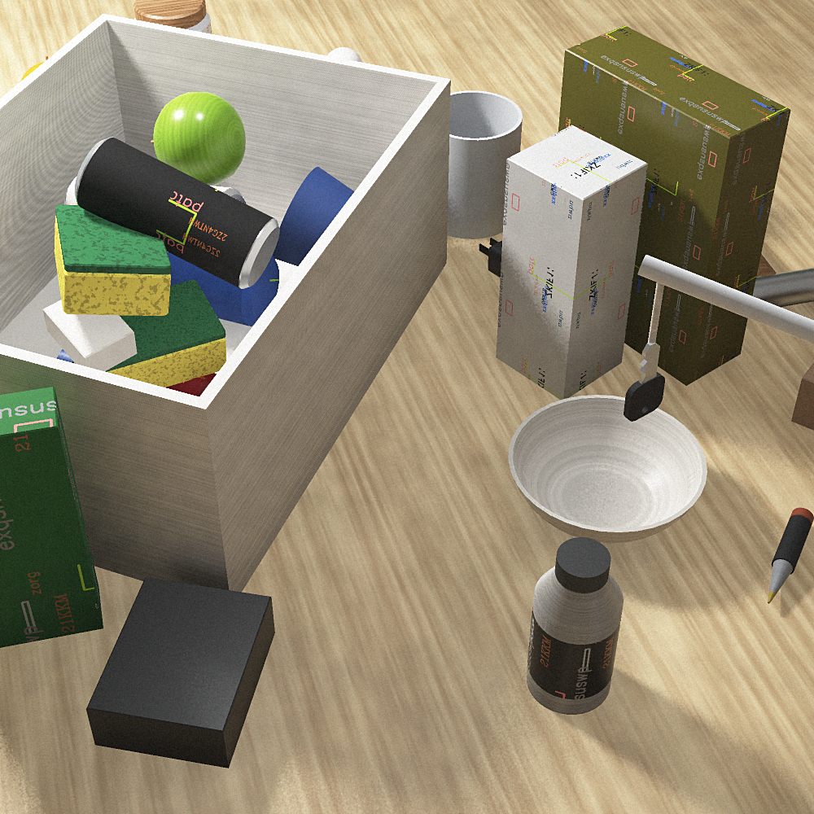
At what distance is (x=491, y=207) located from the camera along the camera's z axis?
117.2cm

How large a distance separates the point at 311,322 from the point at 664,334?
0.292 metres

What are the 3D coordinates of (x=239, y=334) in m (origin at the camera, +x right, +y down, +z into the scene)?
(-0.130, -0.056, 1.087)

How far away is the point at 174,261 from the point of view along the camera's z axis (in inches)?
42.10

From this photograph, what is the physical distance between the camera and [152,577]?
89.6 centimetres

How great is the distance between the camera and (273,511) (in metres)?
0.914

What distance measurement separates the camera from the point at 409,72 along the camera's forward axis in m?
1.058

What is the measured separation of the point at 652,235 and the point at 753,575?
25.7 centimetres

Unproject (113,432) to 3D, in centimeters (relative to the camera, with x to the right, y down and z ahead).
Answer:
(-17.2, 1.5, 81.6)

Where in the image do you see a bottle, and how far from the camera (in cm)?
[575, 629], 77.4 cm

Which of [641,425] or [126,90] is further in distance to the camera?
[126,90]

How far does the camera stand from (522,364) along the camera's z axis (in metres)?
1.048

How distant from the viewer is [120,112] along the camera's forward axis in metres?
1.179

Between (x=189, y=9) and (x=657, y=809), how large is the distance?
0.867 metres

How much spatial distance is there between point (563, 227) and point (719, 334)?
0.172 m

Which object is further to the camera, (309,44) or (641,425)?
(309,44)

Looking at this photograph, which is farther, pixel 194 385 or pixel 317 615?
pixel 194 385

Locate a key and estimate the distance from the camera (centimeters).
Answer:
(646, 387), 55.7 centimeters

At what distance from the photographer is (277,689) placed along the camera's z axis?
0.838 m
